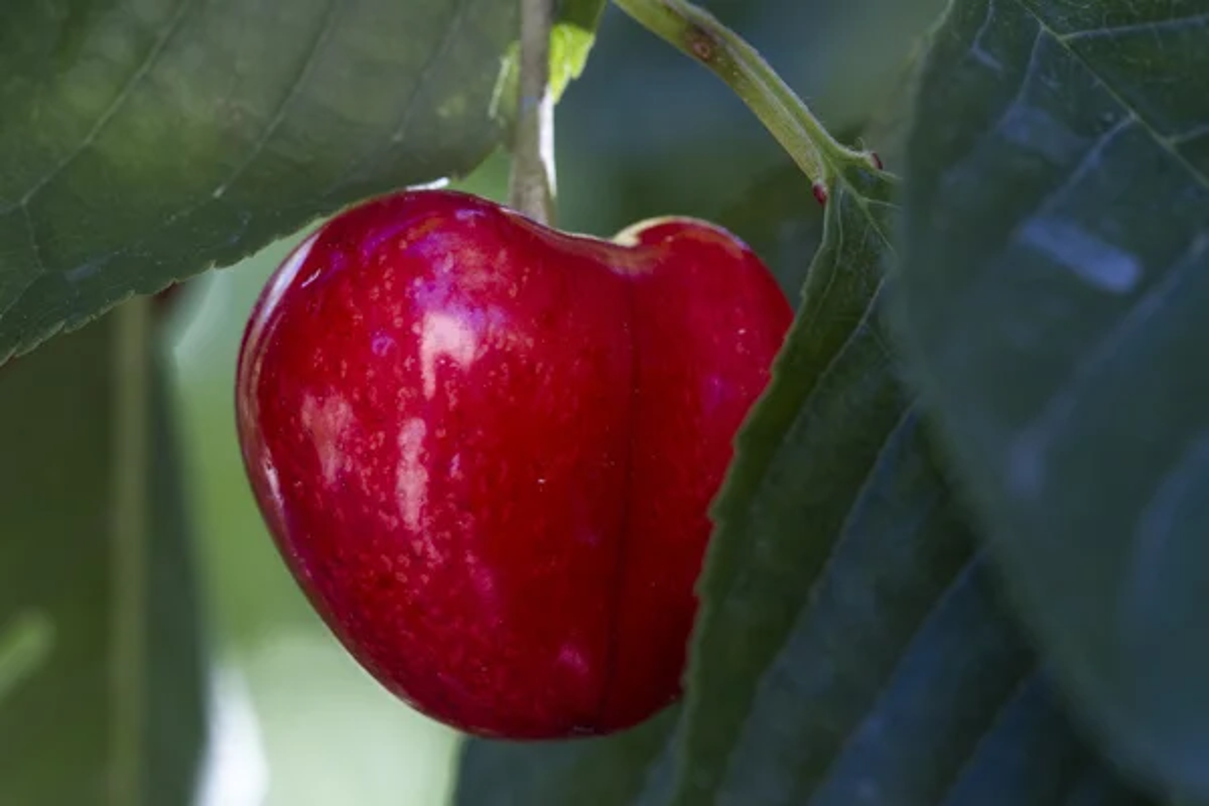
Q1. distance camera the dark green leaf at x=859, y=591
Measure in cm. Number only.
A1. 10.8

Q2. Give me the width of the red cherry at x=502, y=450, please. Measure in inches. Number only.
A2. 1.0

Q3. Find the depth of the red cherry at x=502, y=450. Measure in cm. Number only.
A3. 11.0

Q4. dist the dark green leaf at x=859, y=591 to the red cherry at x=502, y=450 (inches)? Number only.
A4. 0.7

